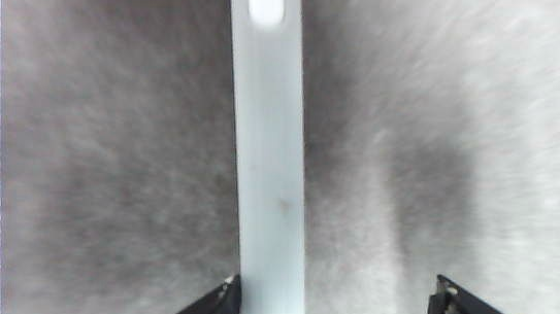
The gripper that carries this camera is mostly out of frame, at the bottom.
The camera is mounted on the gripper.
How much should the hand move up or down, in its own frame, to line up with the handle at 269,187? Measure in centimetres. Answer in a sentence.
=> For the arm to point straight at the handle at 269,187, its up/down shift in the tool frame is 2.9 centimetres up.
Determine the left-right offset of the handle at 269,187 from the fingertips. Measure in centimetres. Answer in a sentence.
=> Centering the tool tip on the handle at 269,187 calls for a sideways translation of 2.0 centimetres left.
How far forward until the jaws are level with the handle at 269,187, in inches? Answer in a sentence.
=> The forward distance from the fingertips along the gripper's axis to the handle at 269,187 is 0.6 inches.
